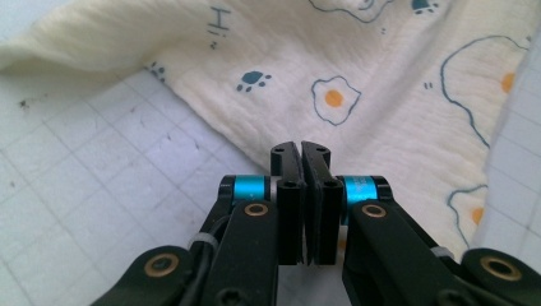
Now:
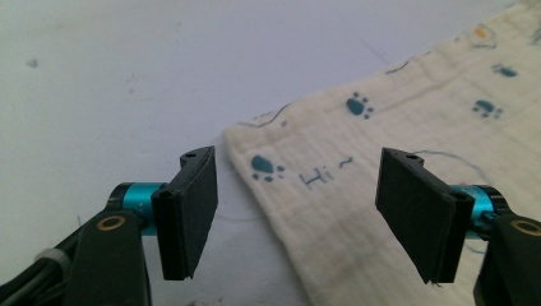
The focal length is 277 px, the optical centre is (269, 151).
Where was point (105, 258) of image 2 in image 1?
on the gripper
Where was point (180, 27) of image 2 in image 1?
out of view
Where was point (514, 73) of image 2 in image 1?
out of view
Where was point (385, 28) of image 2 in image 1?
out of view
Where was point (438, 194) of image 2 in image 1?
on the gripper
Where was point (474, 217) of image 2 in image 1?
on the gripper
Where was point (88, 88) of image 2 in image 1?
out of view
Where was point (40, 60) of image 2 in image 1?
out of view
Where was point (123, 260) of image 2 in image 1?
on the gripper
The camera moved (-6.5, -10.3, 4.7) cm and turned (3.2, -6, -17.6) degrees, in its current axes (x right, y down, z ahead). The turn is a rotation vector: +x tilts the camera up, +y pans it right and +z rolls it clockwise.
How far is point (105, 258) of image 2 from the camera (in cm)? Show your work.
Same point in image 1: it moves with the camera, so can't triangulate
Depth by eye ≈ 5.4 cm
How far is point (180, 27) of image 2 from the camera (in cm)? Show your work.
Same point in image 1: out of view, so can't triangulate
Depth by eye ≈ 17.8 cm
